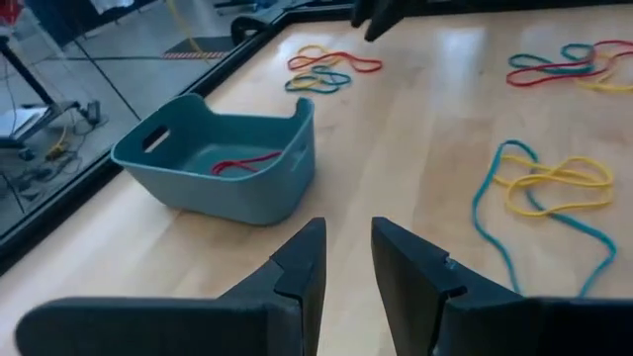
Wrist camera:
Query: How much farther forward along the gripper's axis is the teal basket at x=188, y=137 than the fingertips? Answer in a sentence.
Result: The forward distance from the fingertips along the gripper's pointing direction to the teal basket at x=188, y=137 is 21.6 cm.
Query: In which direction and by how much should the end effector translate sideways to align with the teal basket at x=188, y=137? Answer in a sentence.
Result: Taken left-right from the claw, the teal basket at x=188, y=137 is located 14.1 cm to the left.
